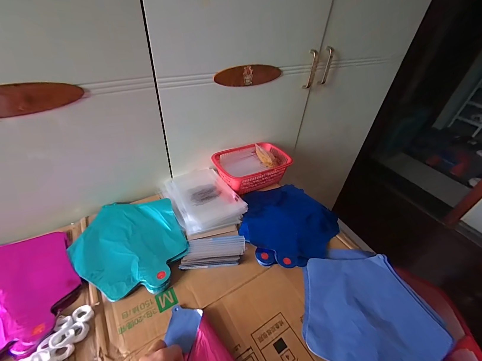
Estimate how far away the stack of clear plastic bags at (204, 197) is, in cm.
58.8
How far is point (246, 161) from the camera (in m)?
0.624
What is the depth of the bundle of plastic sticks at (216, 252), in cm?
46.3
